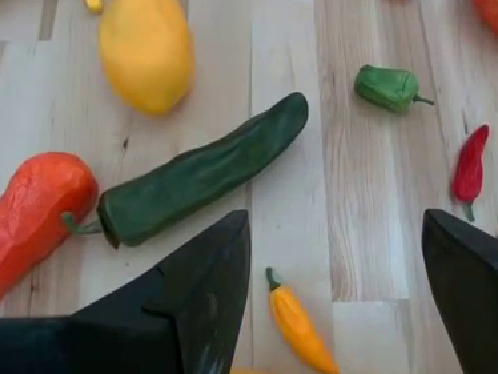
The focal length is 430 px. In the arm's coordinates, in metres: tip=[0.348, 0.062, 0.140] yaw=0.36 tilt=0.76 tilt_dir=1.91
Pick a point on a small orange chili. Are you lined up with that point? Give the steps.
Small orange chili: at (297, 321)
Where the gripper would land if lowered straight down: (311, 290)
Offset right in the picture ≈ -0.007 m
Offset up in the picture ≈ -0.016 m
Picture right, in the arm's axes = (cos(yaw), sin(yaw)) = (cos(0.36), sin(0.36)) = (0.936, 0.352)
Picture up, in the arm's axes = (-sin(yaw), cos(yaw)) = (-0.352, 0.936)
Move = offset right · picture right + offset up · picture up = -0.007 · (0.936, 0.352) + (-0.016) · (-0.352, 0.936) = (-0.001, -0.017) m
New position = tip + move = (0.348, 0.062) + (-0.001, -0.017) = (0.347, 0.045) m
Distance to move = √((-0.001)² + (-0.017)²) = 0.017 m
Lined up (within 0.02 m)? 0.017 < 0.02, so yes
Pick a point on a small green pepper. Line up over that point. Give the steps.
Small green pepper: at (389, 87)
Where the gripper would land if lowered straight down: (311, 290)
Offset right in the picture ≈ 0.048 m
Offset up in the picture ≈ 0.116 m
Picture right, in the arm's axes = (cos(yaw), sin(yaw)) = (cos(0.36), sin(0.36)) = (0.936, 0.352)
Picture up, in the arm's axes = (-sin(yaw), cos(yaw)) = (-0.352, 0.936)
Move = offset right · picture right + offset up · picture up = 0.048 · (0.936, 0.352) + 0.116 · (-0.352, 0.936) = (0.004, 0.125) m
New position = tip + move = (0.348, 0.062) + (0.004, 0.125) = (0.352, 0.187) m
Distance to move = √(0.004² + 0.125²) = 0.125 m
Lined up before the move (within 0.02 m)? 0.125 ≥ 0.02, so no
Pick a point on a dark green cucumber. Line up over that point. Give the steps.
Dark green cucumber: at (201, 171)
Where the gripper would land if lowered straight down: (311, 290)
Offset right in the picture ≈ -0.059 m
Offset up in the picture ≈ 0.056 m
Picture right, in the arm's axes = (cos(yaw), sin(yaw)) = (cos(0.36), sin(0.36)) = (0.936, 0.352)
Picture up, in the arm's axes = (-sin(yaw), cos(yaw)) = (-0.352, 0.936)
Move = offset right · picture right + offset up · picture up = -0.059 · (0.936, 0.352) + 0.056 · (-0.352, 0.936) = (-0.075, 0.032) m
New position = tip + move = (0.348, 0.062) + (-0.075, 0.032) = (0.273, 0.094) m
Distance to move = √((-0.075)² + 0.032²) = 0.082 m
Lined up before the move (within 0.02 m)? 0.082 ≥ 0.02, so no
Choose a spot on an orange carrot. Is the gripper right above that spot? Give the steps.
Orange carrot: at (5, 234)
Where the gripper would land if lowered straight down: (311, 290)
Offset right in the picture ≈ -0.153 m
Offset up in the picture ≈ 0.021 m
Picture right, in the arm's axes = (cos(yaw), sin(yaw)) = (cos(0.36), sin(0.36)) = (0.936, 0.352)
Picture up, in the arm's axes = (-sin(yaw), cos(yaw)) = (-0.352, 0.936)
Move = offset right · picture right + offset up · picture up = -0.153 · (0.936, 0.352) + 0.021 · (-0.352, 0.936) = (-0.151, -0.034) m
New position = tip + move = (0.348, 0.062) + (-0.151, -0.034) = (0.197, 0.028) m
Distance to move = √((-0.151)² + (-0.034)²) = 0.155 m
Lined up (within 0.02 m)? 0.155 ≥ 0.02, so no
